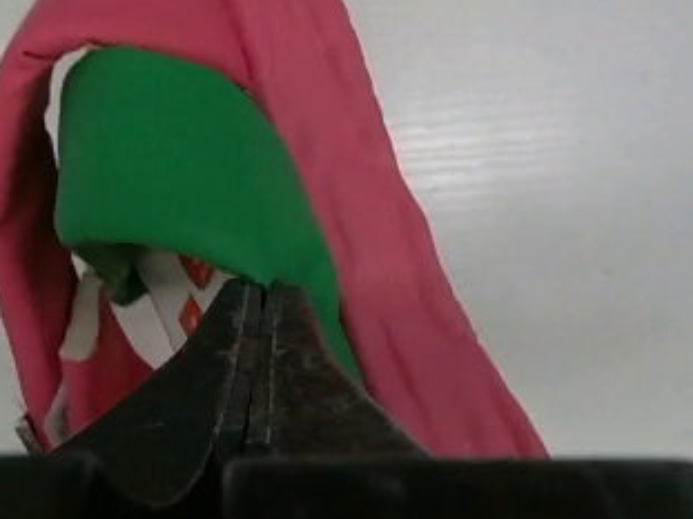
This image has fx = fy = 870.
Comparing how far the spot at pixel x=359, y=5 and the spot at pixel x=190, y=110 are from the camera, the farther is the spot at pixel x=359, y=5.
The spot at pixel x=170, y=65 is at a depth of 15.9 cm.
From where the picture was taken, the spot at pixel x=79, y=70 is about 16.2 cm away.
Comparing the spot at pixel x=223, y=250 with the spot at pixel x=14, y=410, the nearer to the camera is the spot at pixel x=223, y=250.
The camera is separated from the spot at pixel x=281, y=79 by 18.0 cm.
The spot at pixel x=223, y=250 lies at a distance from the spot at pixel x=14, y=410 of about 18.3 cm.
